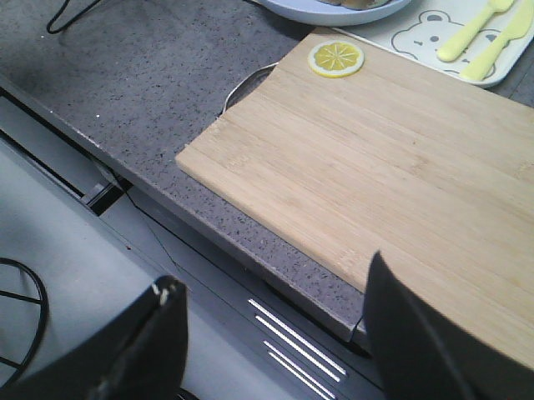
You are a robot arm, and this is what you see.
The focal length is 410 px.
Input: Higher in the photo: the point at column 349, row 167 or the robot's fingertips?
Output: The point at column 349, row 167
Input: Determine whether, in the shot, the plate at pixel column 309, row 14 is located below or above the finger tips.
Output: Above
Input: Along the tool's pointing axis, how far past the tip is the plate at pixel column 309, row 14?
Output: 392 millimeters
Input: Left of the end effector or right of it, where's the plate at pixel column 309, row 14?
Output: Right
